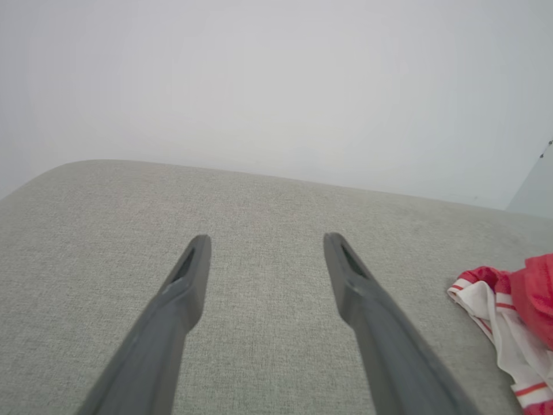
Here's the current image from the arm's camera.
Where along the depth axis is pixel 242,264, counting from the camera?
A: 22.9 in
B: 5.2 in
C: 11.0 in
C
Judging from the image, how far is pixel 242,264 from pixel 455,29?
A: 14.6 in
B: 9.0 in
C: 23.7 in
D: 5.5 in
C
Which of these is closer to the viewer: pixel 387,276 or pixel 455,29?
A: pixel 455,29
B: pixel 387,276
B
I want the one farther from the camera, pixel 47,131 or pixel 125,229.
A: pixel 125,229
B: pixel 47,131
B
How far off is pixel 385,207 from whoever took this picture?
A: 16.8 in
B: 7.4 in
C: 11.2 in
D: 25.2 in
A
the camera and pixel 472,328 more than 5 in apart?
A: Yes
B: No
A
